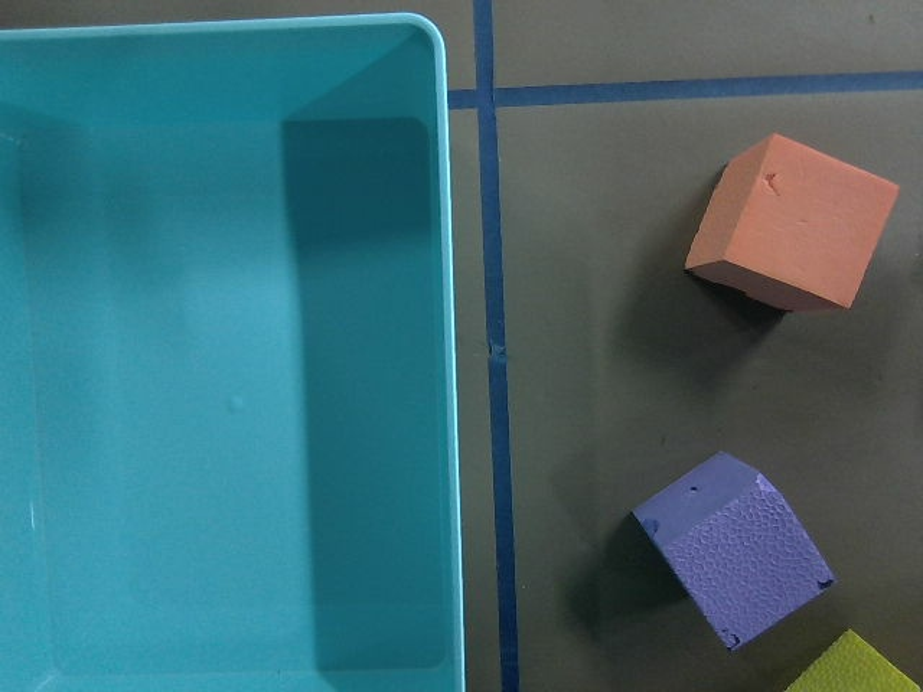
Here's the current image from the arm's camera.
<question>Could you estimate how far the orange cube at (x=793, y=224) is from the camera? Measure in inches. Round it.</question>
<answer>12 inches</answer>
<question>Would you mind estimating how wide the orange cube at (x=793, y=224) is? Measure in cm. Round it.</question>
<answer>8 centimeters</answer>
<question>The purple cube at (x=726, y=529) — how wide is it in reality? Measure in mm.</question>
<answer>59 millimeters</answer>
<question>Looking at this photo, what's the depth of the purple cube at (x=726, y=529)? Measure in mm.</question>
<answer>308 millimeters</answer>
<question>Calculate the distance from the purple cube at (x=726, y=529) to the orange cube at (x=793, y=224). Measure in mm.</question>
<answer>142 millimeters</answer>
